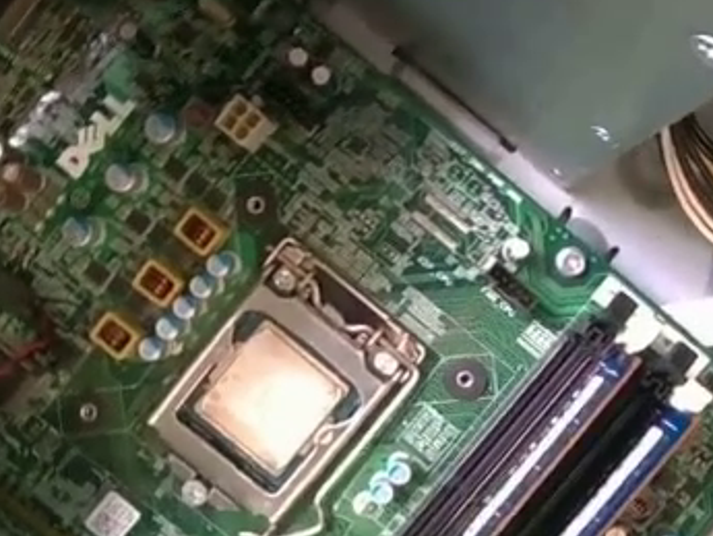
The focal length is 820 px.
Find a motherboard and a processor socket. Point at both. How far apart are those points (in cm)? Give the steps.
Motherboard: at (224, 346), depth ≈ 22.3 cm
Processor socket: at (306, 369), depth ≈ 22.3 cm
Difference across the image ≈ 2.4 cm
Depth difference = 22.3 - 22.3 = 0.0 cm
Straight-line distance = sqrt(difference across the image^2 + depth difference^2) = sqrt(2.4^2 + 0.0^2) = 2.4 cm
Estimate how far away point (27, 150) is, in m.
0.225
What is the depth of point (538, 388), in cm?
22.4
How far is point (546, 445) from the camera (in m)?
0.209
